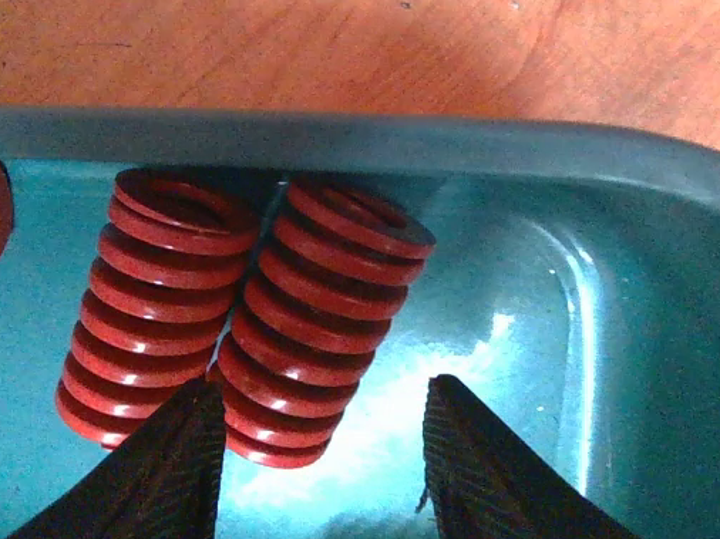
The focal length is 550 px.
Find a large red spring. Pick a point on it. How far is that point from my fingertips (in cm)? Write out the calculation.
Where the fingertips would meet: at (326, 403), depth: about 9.6 cm
Large red spring: at (175, 243), depth: about 9.8 cm
Ahead = object depth - fingertip depth = 9.8 - 9.6 = 0.2 cm
Right of the fingertips: about -2.7 cm
Down from the fingertips: about -2.8 cm
Distance = sqrt(ahead^2 + right^2 + down^2) = sqrt(0.2^2 + (-2.7)^2 + (-2.8)^2) = 3.9 cm
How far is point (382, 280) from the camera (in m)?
0.098
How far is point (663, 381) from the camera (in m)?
0.112
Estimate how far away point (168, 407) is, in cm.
7.9
